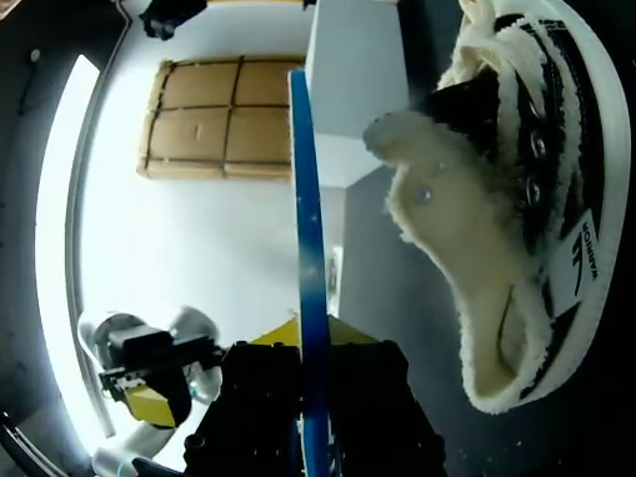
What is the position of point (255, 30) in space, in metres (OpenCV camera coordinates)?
(-0.446, -1.476, 1.415)

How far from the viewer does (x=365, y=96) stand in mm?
315

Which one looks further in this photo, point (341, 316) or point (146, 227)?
point (146, 227)

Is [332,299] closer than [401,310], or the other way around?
[401,310]

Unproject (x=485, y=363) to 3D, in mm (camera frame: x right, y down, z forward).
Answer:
(97, 74, 118)

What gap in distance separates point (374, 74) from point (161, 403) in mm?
427

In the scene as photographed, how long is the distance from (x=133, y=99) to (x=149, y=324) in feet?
5.252

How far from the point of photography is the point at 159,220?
143.1 cm

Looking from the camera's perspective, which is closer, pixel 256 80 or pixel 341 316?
pixel 341 316

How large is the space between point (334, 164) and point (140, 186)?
1.532 meters

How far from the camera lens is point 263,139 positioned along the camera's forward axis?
53.03 inches

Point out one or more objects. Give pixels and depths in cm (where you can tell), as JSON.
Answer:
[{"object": "insole", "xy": [310, 266], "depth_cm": 8.6}, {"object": "fleece-lined shoe", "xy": [529, 177]}]

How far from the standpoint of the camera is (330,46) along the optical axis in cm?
30.4

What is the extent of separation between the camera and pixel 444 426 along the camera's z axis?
0.190 meters

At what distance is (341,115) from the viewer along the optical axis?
1.023 ft

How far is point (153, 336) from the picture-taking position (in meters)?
0.217

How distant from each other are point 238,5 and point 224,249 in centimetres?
188.1

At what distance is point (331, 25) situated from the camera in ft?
0.989
